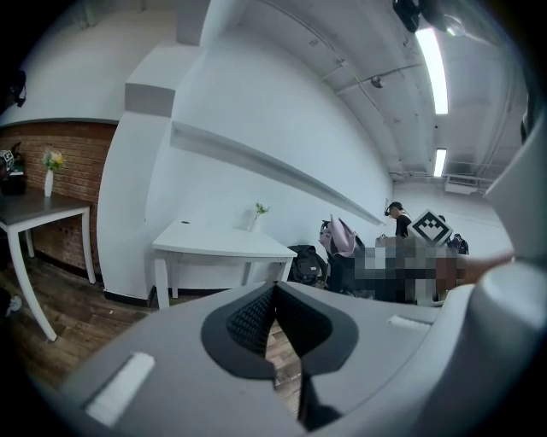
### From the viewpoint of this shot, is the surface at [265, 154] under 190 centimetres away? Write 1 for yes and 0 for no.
1

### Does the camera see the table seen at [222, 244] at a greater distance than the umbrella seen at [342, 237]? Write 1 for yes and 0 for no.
1

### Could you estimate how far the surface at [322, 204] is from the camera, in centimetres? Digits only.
174.0

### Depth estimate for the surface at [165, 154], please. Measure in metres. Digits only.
0.751

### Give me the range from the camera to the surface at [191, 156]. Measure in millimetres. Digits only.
881

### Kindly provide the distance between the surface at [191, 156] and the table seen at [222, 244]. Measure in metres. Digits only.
0.783

